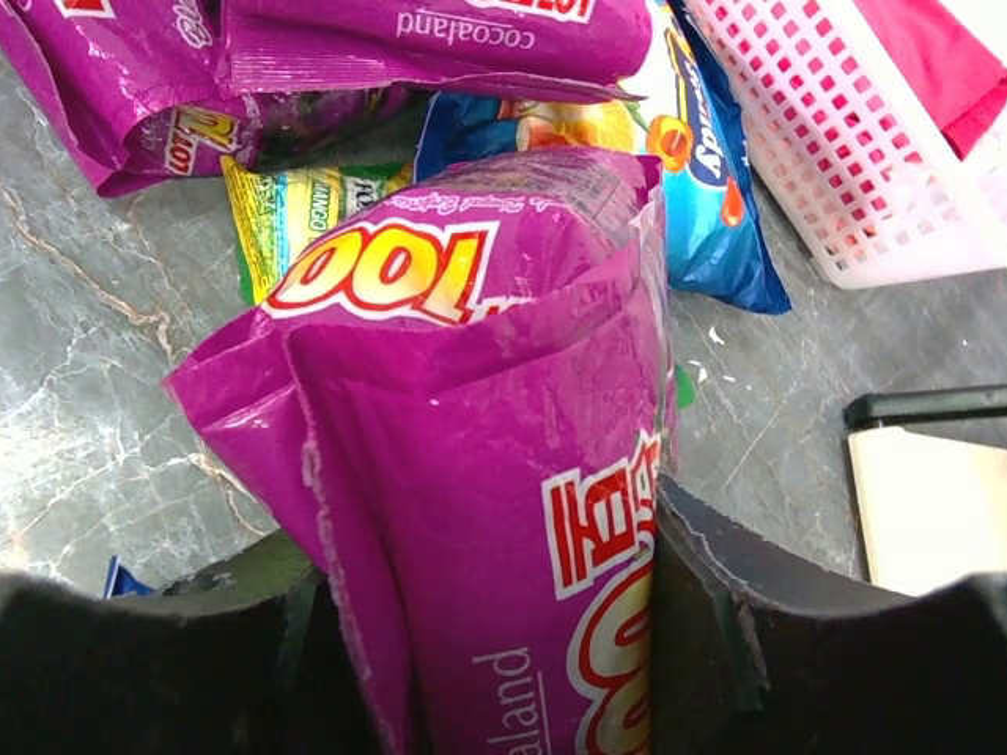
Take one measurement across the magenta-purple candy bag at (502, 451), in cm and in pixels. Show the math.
Real span: about 5.6 cm
Edges: (214, 451), (661, 451)
Apparent span = 661 - 214 = 447 px
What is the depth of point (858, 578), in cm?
33.8
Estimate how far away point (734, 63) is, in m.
0.357
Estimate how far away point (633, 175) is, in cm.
15.0
